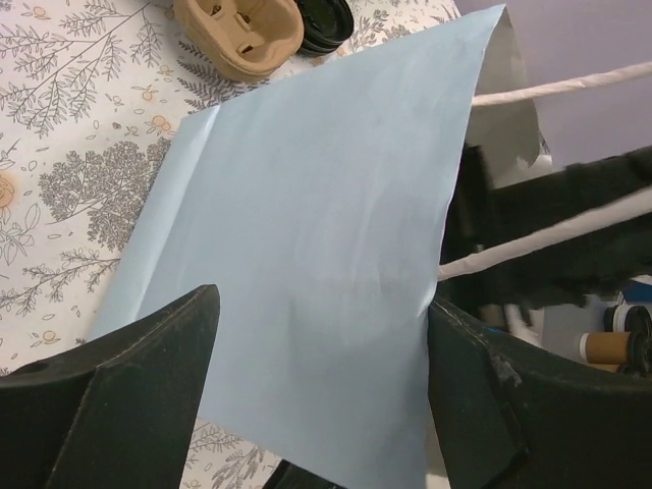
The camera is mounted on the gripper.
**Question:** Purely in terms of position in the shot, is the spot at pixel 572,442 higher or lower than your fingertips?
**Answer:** The spot at pixel 572,442 is lower in the shot.

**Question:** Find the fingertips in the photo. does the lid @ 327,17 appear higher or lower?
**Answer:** The lid @ 327,17 is higher in the photo.

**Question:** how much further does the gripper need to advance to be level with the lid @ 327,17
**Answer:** Looks like 424 millimetres.

